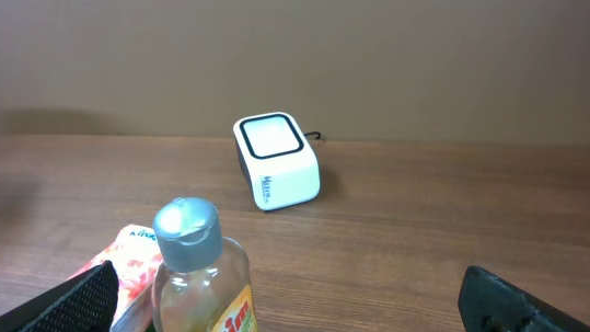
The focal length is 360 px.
<question>Estimate depth: the bottle at x=199, y=284.</question>
<answer>~6.9 inches</answer>
<question>Quick one: the spot at x=320, y=320 nearer the lens than the scanner at x=275, y=161? True or false?</question>
<answer>true</answer>
<question>Depth-wise, which is further back, the spot at x=147, y=294 or the spot at x=367, y=103?</question>
<answer>the spot at x=367, y=103</answer>
<question>Need the closer of the spot at x=437, y=34 and the spot at x=25, y=266 to the camera.</question>
<answer>the spot at x=25, y=266</answer>
<question>In this photo, does the spot at x=280, y=127 lie less than 32 inches from the point the shot was taken from? True or false?</question>
<answer>true</answer>
